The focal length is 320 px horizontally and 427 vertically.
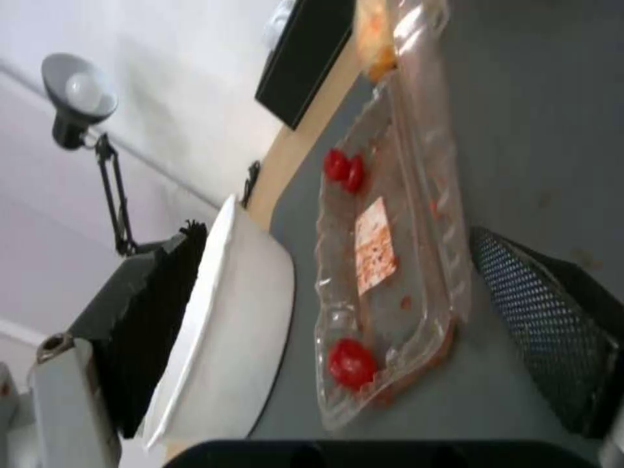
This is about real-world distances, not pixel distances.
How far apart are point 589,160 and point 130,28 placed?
33.03 inches

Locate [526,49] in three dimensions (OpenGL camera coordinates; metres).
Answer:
(0.124, 0.079, -0.183)

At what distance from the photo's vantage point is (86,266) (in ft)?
3.59

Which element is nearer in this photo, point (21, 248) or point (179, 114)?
point (179, 114)

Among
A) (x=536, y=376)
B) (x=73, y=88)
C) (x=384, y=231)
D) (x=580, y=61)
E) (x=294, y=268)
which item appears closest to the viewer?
(x=536, y=376)

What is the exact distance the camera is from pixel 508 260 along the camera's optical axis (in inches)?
3.85

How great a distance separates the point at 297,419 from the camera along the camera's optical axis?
261mm

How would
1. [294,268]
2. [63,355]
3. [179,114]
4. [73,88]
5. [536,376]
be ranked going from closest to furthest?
[63,355] → [536,376] → [294,268] → [73,88] → [179,114]

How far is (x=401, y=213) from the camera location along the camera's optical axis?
222 millimetres

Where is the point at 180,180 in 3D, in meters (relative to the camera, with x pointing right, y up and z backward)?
(-0.406, 0.115, -0.958)

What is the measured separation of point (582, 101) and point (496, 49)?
0.246 ft

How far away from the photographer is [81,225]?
1089 millimetres

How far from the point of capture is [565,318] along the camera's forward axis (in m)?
0.08

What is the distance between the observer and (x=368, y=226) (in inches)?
9.85

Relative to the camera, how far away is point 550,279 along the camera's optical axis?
3.28 inches

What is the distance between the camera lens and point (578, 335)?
73 millimetres

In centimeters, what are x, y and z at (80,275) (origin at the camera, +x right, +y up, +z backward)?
(-80.4, -11.7, -107.4)

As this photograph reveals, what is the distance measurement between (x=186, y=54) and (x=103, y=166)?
270mm

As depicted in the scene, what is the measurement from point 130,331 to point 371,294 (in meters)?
0.16

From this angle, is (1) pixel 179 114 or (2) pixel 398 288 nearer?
(2) pixel 398 288

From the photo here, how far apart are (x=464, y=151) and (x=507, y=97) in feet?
0.10

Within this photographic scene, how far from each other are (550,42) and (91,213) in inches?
48.69

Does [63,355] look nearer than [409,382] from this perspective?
Yes
